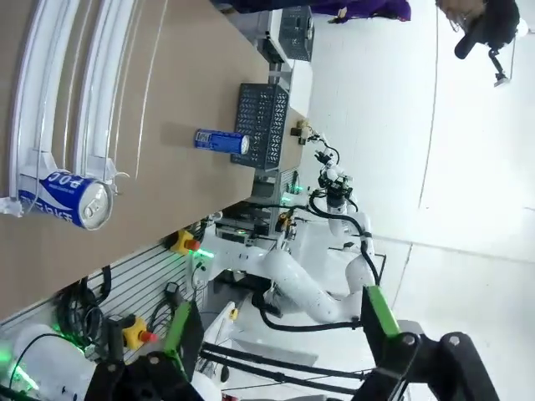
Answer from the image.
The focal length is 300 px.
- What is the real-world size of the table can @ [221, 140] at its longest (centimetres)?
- Probably 14.3 centimetres.
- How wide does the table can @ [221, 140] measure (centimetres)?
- Best guess: 5.3 centimetres.
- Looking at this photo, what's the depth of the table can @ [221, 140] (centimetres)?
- 74.1 centimetres.
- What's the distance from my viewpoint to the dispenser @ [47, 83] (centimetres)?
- 29.1 centimetres from the camera.
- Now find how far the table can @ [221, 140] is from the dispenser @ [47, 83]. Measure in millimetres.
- Close to 479 millimetres.
